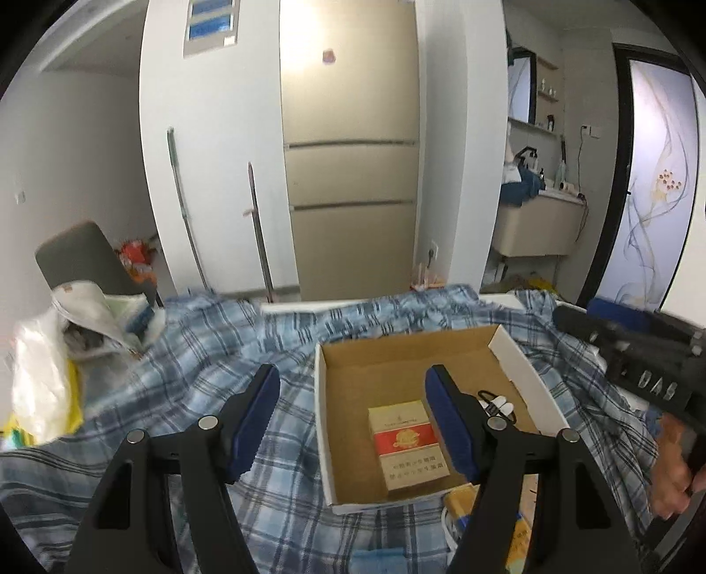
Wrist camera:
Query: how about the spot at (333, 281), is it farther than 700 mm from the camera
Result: Yes.
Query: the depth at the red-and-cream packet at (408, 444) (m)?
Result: The camera is separated from the red-and-cream packet at (408, 444) by 0.213 m.
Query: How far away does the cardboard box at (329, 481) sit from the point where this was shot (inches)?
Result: The cardboard box at (329, 481) is at a depth of 6.7 in.
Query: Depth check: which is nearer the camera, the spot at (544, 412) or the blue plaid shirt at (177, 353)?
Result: Looking at the spot at (544, 412) and the blue plaid shirt at (177, 353), the camera sits closer to the spot at (544, 412).
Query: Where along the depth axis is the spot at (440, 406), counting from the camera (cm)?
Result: Looking through the camera, the spot at (440, 406) is about 9.3 cm away.
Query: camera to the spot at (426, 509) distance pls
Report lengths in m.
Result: Relative to the camera, the spot at (426, 509) sits at a depth of 0.178 m.
